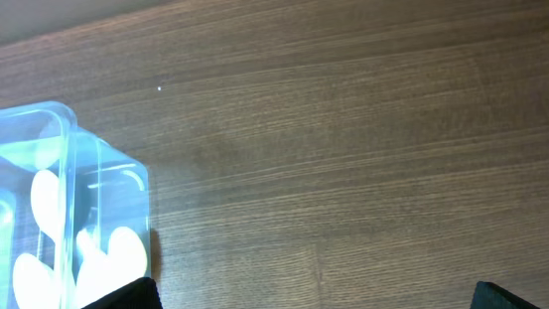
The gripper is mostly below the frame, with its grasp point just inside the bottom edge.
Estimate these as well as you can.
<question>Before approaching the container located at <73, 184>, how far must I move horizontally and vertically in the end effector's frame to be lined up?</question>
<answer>0.222 metres left, then 0.056 metres down</answer>
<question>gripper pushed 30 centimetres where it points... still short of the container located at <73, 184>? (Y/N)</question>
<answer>N</answer>
